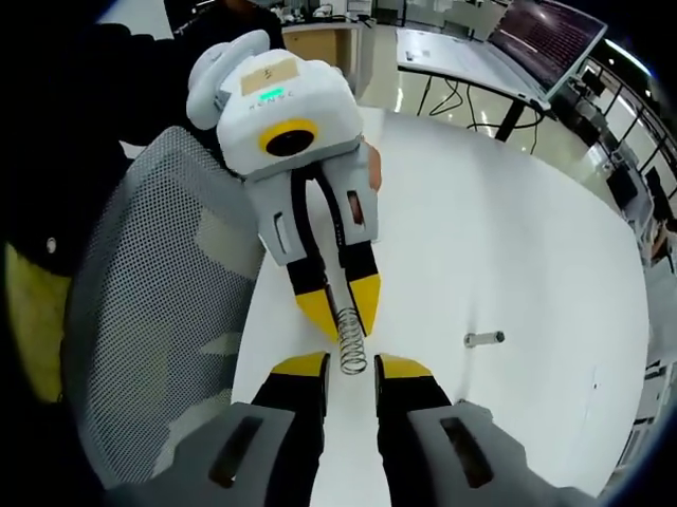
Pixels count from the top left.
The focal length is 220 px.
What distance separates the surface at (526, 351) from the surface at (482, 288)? approx. 0.110 metres
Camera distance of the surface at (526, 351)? approx. 0.199 metres
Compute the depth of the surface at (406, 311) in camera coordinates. approx. 0.226 metres
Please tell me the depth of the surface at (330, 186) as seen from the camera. approx. 0.139 metres
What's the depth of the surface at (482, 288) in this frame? approx. 0.233 metres
